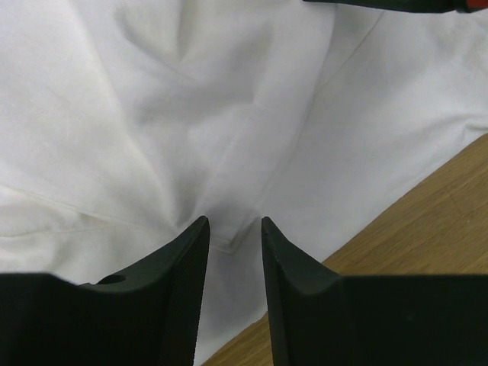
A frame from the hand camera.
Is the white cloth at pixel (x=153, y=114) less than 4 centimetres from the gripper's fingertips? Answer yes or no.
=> no
